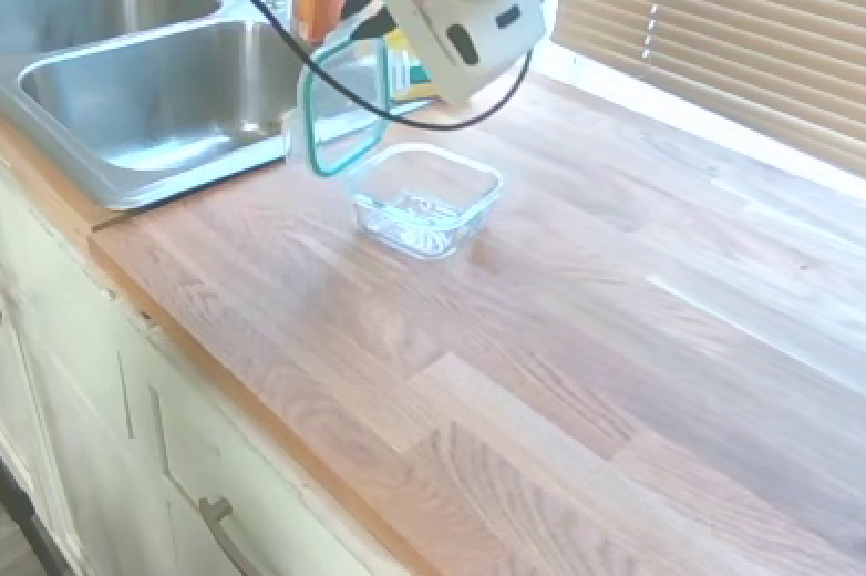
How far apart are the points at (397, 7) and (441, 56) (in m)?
0.052
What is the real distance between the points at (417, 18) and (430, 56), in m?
0.031
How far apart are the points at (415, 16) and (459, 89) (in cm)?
6.3
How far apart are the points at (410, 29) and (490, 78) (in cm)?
7.6
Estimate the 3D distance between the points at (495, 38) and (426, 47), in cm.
7.8
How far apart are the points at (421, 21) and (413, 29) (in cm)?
1.7
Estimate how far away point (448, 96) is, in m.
0.665
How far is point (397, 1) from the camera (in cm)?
65.5
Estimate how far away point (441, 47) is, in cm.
64.3
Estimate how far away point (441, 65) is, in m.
0.652
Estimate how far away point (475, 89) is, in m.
0.626
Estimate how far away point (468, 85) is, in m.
0.625
